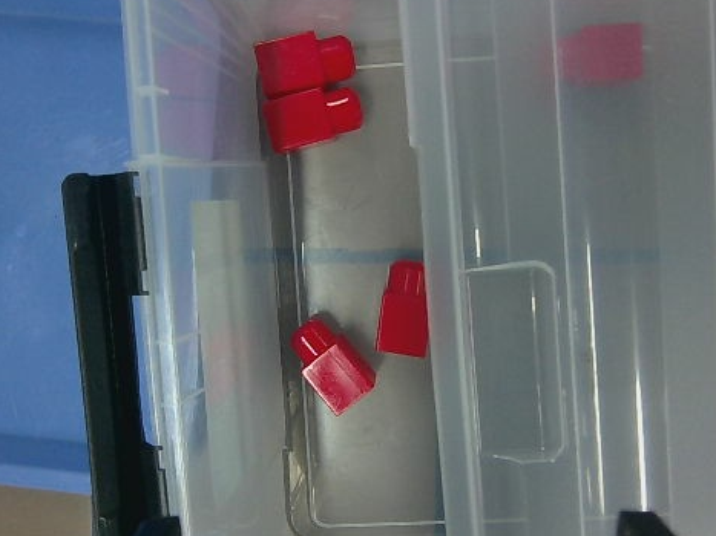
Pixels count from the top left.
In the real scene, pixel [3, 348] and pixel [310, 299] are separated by 213 mm, point to point.
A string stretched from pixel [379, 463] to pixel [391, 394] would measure 48 mm.
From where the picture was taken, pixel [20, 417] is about 483 mm away.
